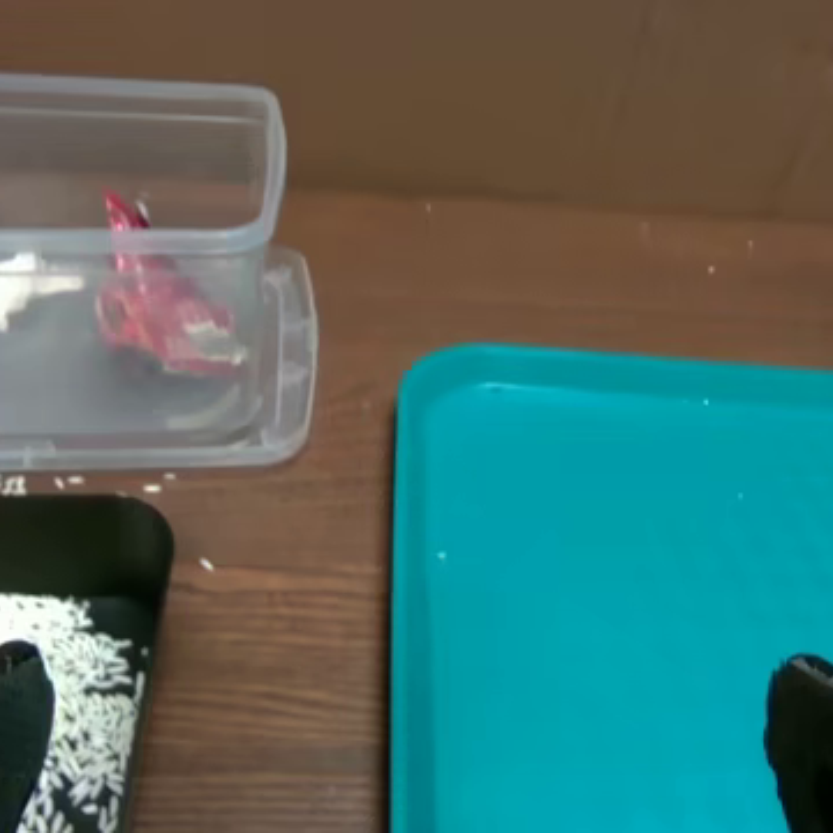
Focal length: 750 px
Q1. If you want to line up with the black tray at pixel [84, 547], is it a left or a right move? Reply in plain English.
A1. From the hand's current position, the black tray at pixel [84, 547] is to the left.

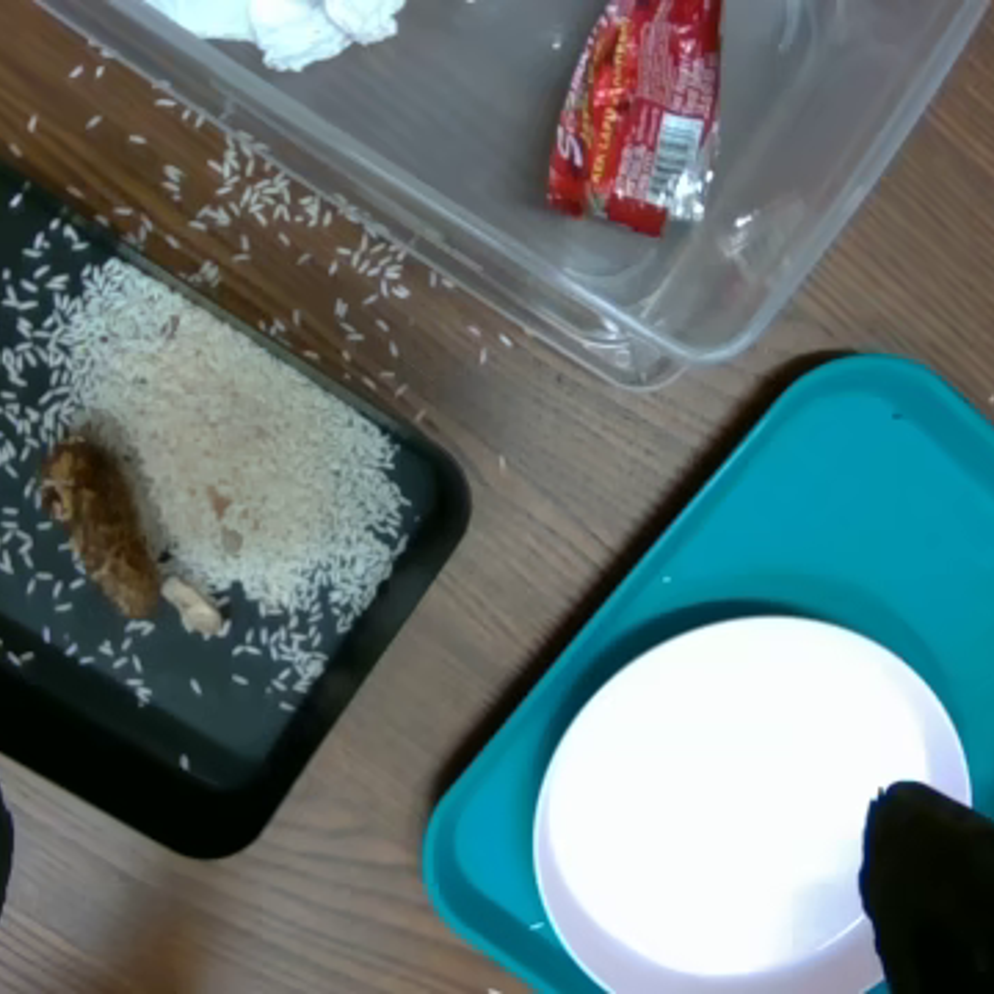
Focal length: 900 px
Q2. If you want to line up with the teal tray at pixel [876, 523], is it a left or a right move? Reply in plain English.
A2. From the hand's current position, the teal tray at pixel [876, 523] is to the right.

